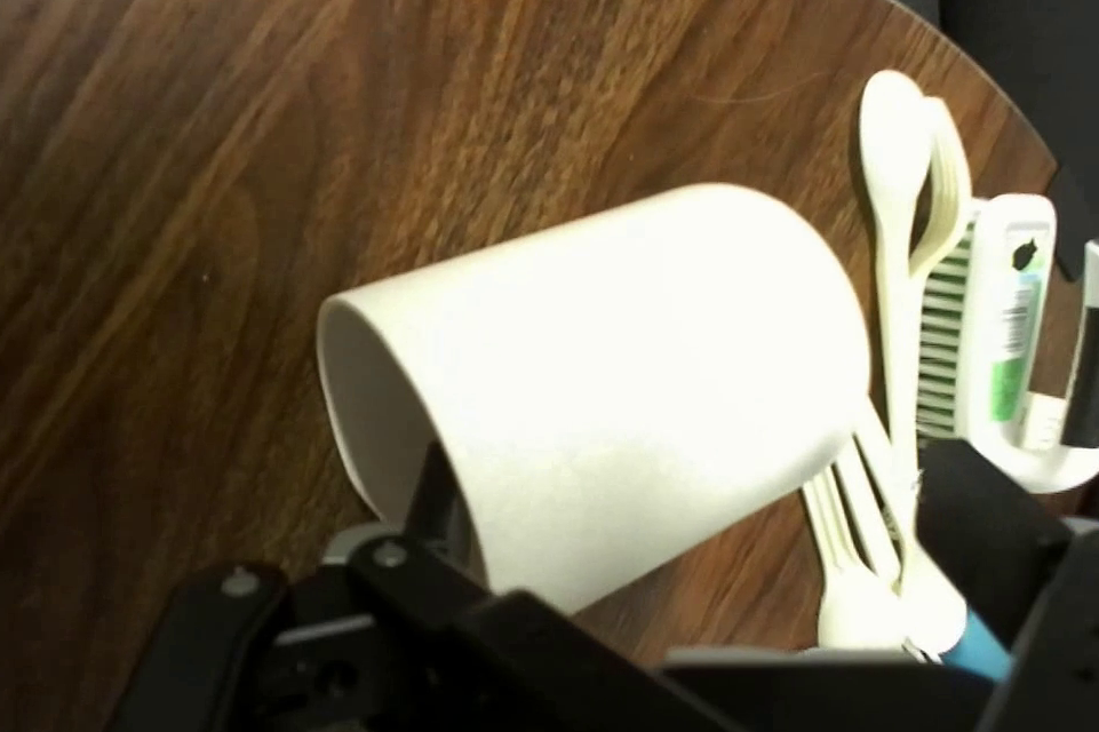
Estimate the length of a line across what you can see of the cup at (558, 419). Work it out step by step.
True span ~ 12.3 cm
Edge pixels: (354, 483), (864, 325)
Span in the image = sqrt((864 - 354)**2 + (483 - 325)**2) = 534 px
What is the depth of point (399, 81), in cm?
19.6
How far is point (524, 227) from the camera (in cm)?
22.1
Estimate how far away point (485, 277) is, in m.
0.16
